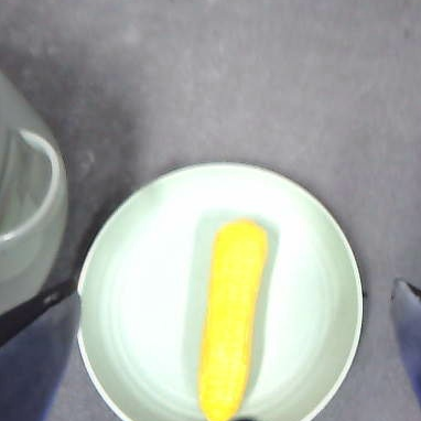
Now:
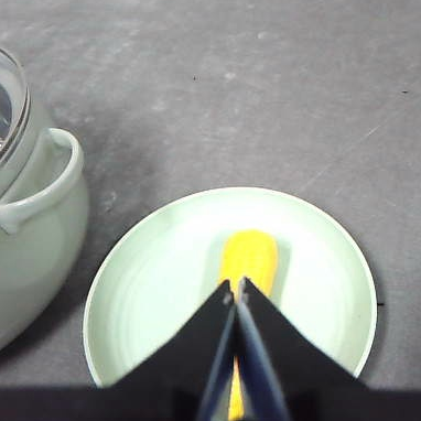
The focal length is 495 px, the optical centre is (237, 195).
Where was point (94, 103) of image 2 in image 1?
[55, 27]
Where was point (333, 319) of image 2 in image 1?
[319, 310]
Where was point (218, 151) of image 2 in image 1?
[202, 104]
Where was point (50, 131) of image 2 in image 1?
[21, 135]
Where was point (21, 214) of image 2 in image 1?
[5, 247]
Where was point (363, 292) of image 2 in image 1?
[349, 289]
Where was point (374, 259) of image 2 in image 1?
[361, 244]
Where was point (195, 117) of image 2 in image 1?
[175, 55]
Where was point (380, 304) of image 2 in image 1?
[364, 296]
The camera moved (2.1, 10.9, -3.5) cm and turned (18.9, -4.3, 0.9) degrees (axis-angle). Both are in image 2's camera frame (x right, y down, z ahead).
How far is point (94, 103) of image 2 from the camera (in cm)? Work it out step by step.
In image 1: (55, 27)
Lens distortion: small
Without the rotation = (55, 27) rotated by (-18.9, 4.3, -0.9) degrees = (103, 201)
Shift in y = 201 - 103 = 98 px
Pixels from centre = 201 - 195 = 6 px
Depth = (focal length × move down - pixels from centre × move ahead) / shift = (495 × 10.9 - 6 × (-3.5)) / 98 = (5395.5 - (-21)) / 98 = 5416.5 / 98 = 55.3 cm
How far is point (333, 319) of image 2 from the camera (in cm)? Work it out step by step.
In image 1: (319, 310)
Lens distortion: small
Without the rotation = (319, 310) rotated by (-18.9, 4.3, -0.9) degrees = (377, 506)
Shift in y = 506 - 319 = 187 px
Pixels from centre = 506 - 195 = 311 px
Depth = (focal length × move down - pixels from centre × move ahead) / shift = (495 × 10.9 - 311 × (-3.5)) / 187 = (5395.5 - (-1088.5)) / 187 = 6484 / 187 = 34.7 cm
